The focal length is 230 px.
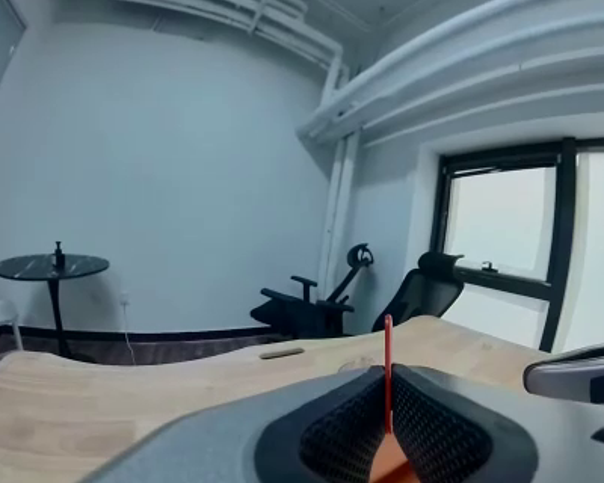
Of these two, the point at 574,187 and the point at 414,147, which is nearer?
the point at 574,187

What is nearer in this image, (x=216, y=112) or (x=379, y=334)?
(x=379, y=334)

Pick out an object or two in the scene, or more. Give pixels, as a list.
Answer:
- red stick [388,356]

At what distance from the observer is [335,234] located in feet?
6.180

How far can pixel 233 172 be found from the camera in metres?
1.982

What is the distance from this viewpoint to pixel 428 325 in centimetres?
76.2

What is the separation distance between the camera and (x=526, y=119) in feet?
2.358

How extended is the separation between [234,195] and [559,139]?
2344 mm

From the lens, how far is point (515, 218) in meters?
0.976

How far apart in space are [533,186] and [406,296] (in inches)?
41.55

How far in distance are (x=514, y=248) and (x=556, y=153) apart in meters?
0.632

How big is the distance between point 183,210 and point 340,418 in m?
2.053

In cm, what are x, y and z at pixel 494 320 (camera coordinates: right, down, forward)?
(115.2, 50.1, 101.9)

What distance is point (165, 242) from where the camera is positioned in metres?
1.825

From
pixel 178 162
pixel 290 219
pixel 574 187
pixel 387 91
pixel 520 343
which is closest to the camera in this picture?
pixel 574 187

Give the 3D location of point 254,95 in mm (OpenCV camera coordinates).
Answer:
(-493, -1304, 1977)

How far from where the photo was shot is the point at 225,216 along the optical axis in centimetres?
199.1

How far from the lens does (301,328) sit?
4.622 feet
